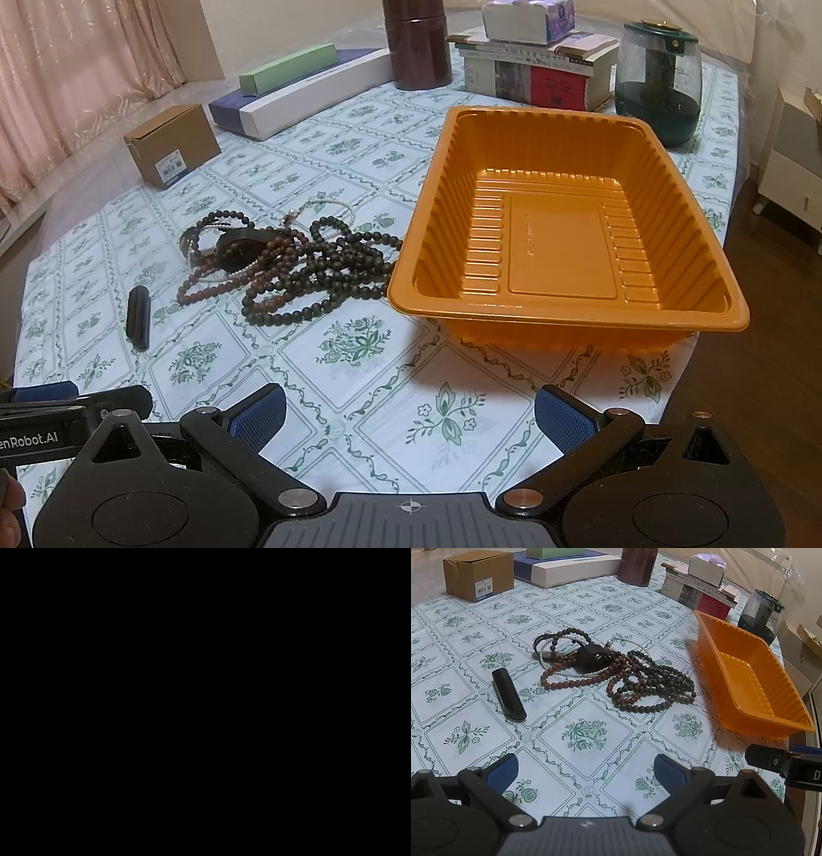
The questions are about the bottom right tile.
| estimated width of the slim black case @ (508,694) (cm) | 2.4 |
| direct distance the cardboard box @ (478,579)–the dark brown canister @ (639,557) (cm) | 46.1 |
